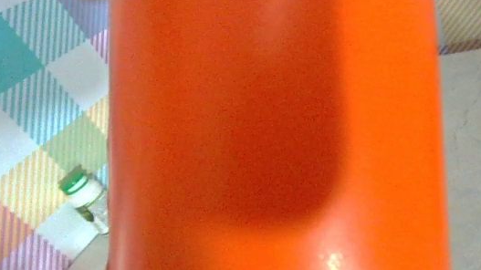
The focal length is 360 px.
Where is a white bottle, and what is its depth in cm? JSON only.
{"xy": [85, 195], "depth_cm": 53.5}
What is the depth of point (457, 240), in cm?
31.9
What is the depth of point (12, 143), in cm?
50.9
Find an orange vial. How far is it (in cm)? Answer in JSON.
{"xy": [278, 131], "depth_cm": 4.6}
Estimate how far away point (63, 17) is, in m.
0.58
